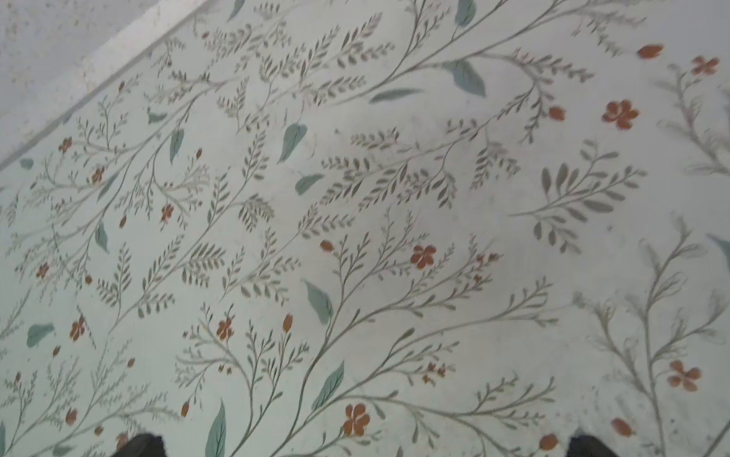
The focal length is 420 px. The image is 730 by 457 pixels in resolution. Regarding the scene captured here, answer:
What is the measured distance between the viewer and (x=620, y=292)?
196mm

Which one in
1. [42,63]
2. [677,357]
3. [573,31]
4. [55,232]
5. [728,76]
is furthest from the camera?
[42,63]

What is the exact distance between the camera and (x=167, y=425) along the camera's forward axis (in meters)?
0.267

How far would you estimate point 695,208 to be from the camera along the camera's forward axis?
19.6 centimetres

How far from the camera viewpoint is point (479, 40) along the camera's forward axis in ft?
0.898

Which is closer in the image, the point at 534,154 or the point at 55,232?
the point at 534,154

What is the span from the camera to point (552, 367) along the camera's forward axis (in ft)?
0.647

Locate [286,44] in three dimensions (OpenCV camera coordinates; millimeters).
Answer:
(-65, -144, 345)

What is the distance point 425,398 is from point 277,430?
8.9 centimetres

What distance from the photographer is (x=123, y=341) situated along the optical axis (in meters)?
0.305

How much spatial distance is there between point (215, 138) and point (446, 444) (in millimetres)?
270

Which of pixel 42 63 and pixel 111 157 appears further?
pixel 42 63

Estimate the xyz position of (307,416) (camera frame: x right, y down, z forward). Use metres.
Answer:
(-0.032, 0.098, 0.235)

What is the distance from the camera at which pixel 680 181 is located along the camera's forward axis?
0.202 m

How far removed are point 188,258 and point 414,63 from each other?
210mm

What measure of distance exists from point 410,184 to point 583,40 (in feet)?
0.426

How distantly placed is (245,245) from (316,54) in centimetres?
15.1

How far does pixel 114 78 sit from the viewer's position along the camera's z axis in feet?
1.424

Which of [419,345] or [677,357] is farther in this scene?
[419,345]

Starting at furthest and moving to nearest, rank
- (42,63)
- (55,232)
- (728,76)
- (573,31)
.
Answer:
1. (42,63)
2. (55,232)
3. (573,31)
4. (728,76)

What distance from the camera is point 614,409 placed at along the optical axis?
18.3 centimetres

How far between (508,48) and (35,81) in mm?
490

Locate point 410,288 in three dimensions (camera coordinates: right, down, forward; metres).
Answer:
(0.026, 0.031, 0.237)
